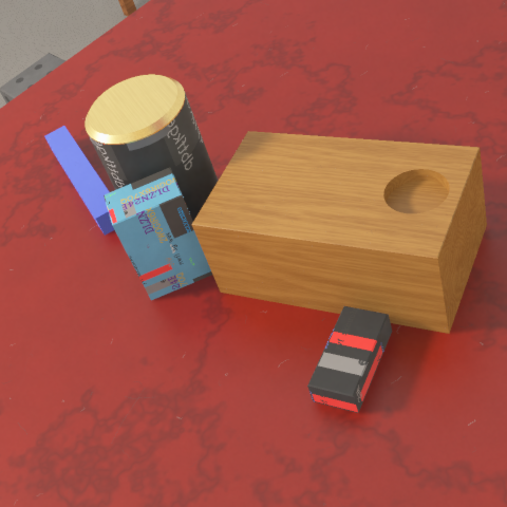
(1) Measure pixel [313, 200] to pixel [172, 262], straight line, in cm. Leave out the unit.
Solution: 11
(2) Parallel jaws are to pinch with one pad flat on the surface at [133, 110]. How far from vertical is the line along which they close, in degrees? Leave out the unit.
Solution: 0
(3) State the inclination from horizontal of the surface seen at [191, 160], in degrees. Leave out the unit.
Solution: 90
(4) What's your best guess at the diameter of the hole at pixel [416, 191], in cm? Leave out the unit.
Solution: 4
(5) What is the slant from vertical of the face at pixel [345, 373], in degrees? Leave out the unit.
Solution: 90
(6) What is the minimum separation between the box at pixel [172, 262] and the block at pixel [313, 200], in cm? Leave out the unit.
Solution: 1
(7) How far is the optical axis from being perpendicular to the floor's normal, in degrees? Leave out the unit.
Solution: 44
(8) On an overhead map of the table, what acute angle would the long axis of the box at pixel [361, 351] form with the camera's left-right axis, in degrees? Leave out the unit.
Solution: 66
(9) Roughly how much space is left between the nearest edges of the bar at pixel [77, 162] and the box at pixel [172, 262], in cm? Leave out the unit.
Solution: 6
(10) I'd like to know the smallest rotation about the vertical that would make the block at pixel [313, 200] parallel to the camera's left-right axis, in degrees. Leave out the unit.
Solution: 24
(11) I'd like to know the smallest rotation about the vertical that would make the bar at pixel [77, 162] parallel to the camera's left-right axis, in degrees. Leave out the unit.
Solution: 62
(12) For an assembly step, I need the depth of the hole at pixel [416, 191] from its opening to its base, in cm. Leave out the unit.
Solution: 1
